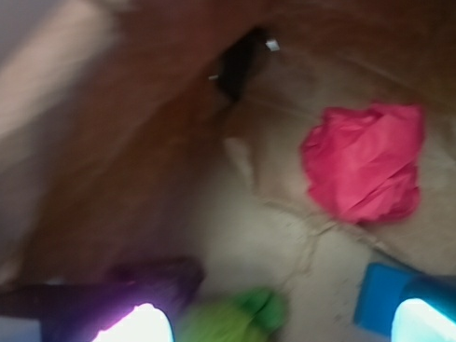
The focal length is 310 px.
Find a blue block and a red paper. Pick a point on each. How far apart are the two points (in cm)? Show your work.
Blue block: pixel (385, 280), depth ~ 14.5 cm
Red paper: pixel (360, 154), depth ~ 12.3 cm
Offset in the image plane ~ 6.0 cm
Depth offset = 14.5 - 12.3 = 2.2 cm
Total distance = sqrt(offset in the image plane**2 + depth offset**2) = sqrt(6.0**2 + 2.2**2) = 6.4 cm
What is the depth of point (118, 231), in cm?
14.9
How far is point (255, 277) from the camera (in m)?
0.161
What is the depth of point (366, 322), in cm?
14.3
